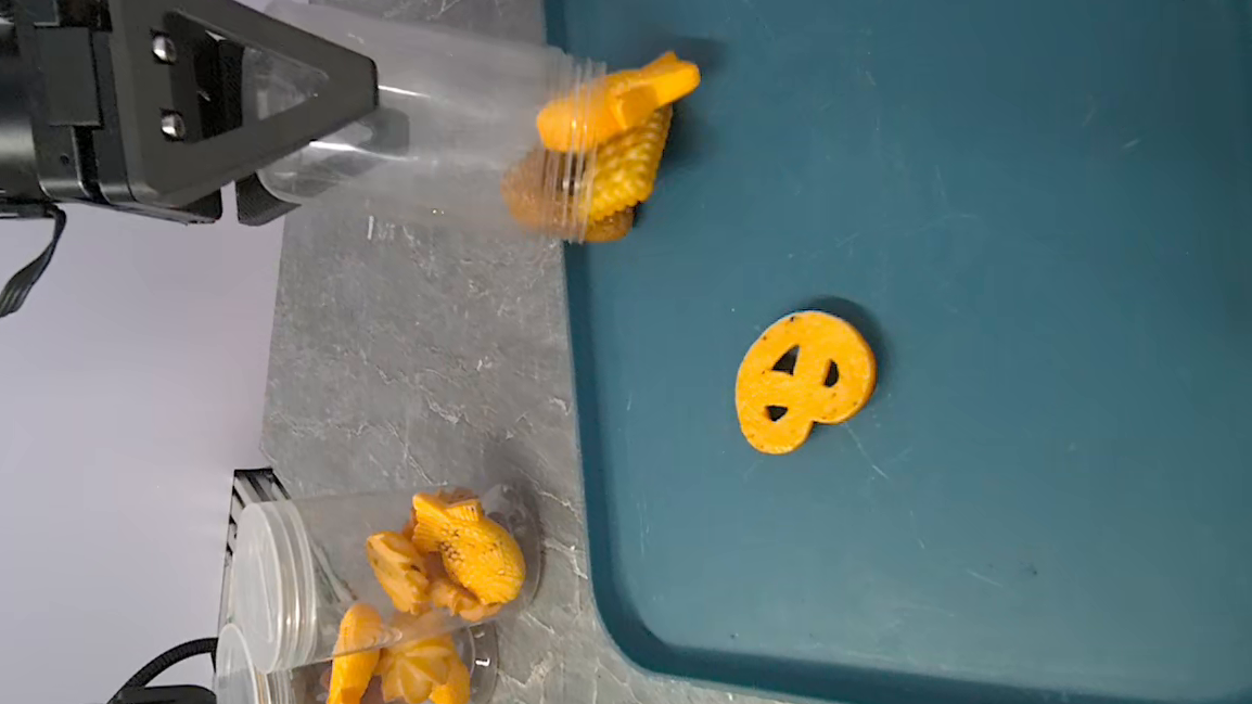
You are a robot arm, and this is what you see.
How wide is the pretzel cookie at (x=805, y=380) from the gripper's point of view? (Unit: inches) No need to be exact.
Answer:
roughly 2 inches
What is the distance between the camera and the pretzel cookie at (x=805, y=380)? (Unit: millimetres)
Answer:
roughly 229 millimetres
